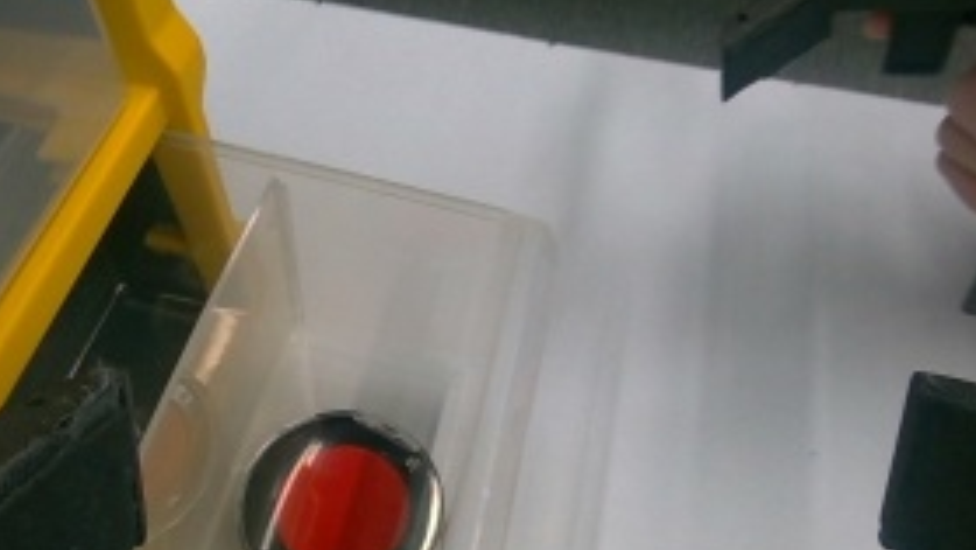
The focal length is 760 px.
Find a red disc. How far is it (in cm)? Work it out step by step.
Location: (344, 502)
Endpoints: (278, 509), (407, 509)
Span in pixels = 407 - 278 = 129 px
True span: about 3.9 cm
Depth = focal length * true span / span in pixels = 760 * 3.9 / 129 = 23.0 cm
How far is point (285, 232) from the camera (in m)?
0.225
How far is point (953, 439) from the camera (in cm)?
7.9
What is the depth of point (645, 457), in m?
0.276
